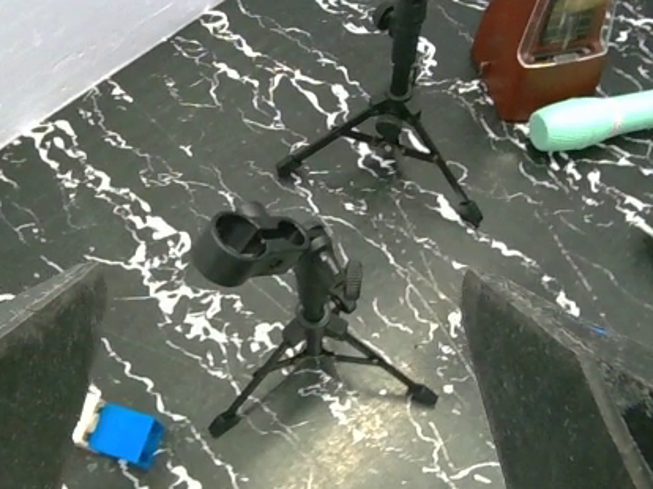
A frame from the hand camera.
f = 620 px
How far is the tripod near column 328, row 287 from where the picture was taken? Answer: roughly 13.6 inches
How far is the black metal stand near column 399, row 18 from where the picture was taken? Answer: roughly 16.6 inches
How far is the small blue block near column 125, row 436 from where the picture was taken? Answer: roughly 16.7 inches
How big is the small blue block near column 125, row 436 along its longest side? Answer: roughly 1.8 inches
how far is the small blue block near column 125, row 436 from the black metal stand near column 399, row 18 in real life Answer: roughly 13.5 inches
